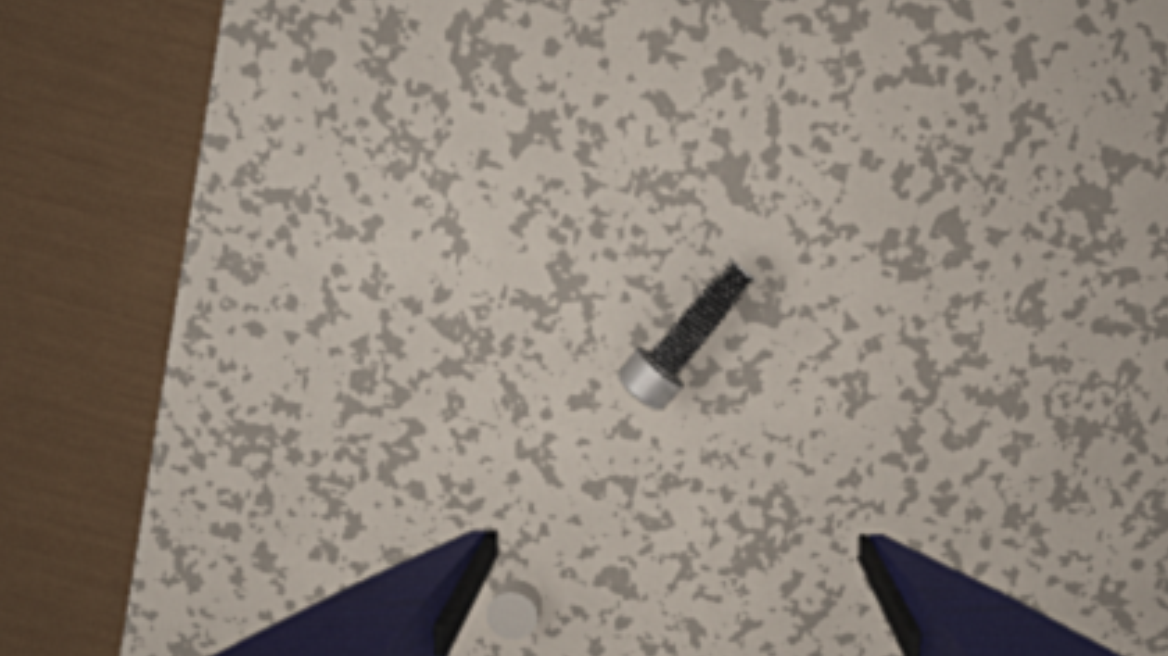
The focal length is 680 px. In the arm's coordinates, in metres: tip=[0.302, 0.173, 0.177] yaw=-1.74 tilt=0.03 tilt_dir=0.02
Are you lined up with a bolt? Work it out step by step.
Bolt: pixel (682, 340)
Where the gripper would land: (682, 341)
Offset right in the image ≈ 0.000 m
Offset up in the image ≈ 0.000 m
Image right, in the arm's axes = (cos(yaw), sin(yaw)) = (cos(-1.74), sin(-1.74)) = (-0.168, -0.986)
Image up, in the arm's axes = (-sin(yaw), cos(yaw)) = (0.986, -0.168)
Move = offset right × image right + offset up × image up = 0.000 × (-0.168, -0.986) + 0.000 × (0.986, -0.168) = (0.000, 0.000) m
Target = tip + move = (0.302, 0.173) + (0.000, 0.000) = (0.302, 0.173) m
Distance to move = √(0.000² + 0.000²) = 0.000 m
Lined up (within 0.02 m)? 0.000 < 0.02, so yes
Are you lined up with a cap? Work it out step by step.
Cap: pixel (515, 610)
Where the gripper would land: (682, 341)
Offset right in the image ≈ -0.090 m
Offset up in the image ≈ -0.154 m
Image right, in the arm's axes = (cos(yaw), sin(yaw)) = (cos(-1.74), sin(-1.74)) = (-0.168, -0.986)
Image up, in the arm's axes = (-sin(yaw), cos(yaw)) = (0.986, -0.168)
Move = offset right × image right + offset up × image up = -0.090 × (-0.168, -0.986) + (-0.154) × (0.986, -0.168) = (-0.137, 0.115) m
Target = tip + move = (0.302, 0.173) + (-0.137, 0.115) = (0.165, 0.288) m
Distance to move = √((-0.137)² + 0.115²) = 0.179 m
Lined up (within 0.02 m)? 0.179 ≥ 0.02, so no
